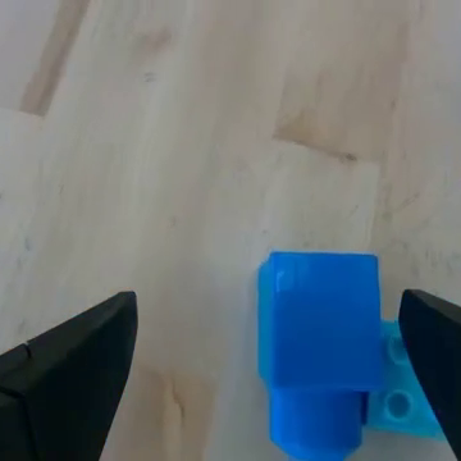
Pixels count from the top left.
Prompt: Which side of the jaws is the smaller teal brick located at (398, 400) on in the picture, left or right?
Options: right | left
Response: right

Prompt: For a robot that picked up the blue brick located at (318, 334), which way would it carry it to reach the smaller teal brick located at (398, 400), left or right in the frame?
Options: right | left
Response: right

